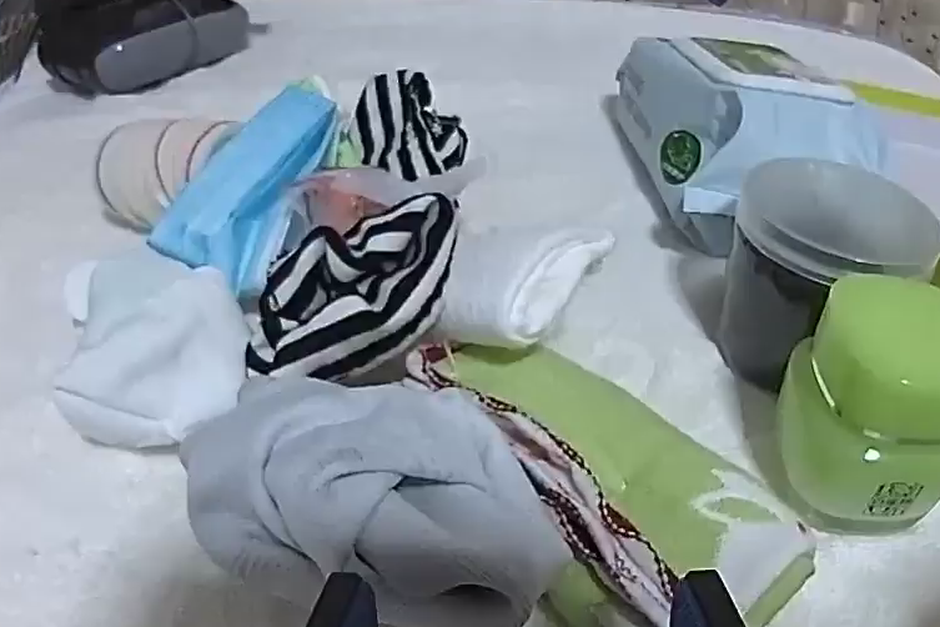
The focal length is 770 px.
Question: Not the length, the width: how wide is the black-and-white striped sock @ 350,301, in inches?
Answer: I'd say 1.5 inches.

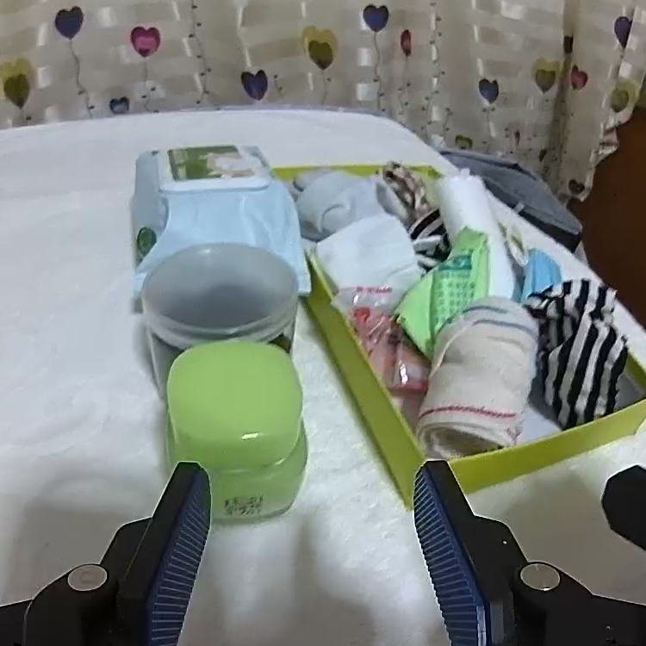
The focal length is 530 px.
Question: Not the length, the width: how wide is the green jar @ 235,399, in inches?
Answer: I'd say 1.8 inches.

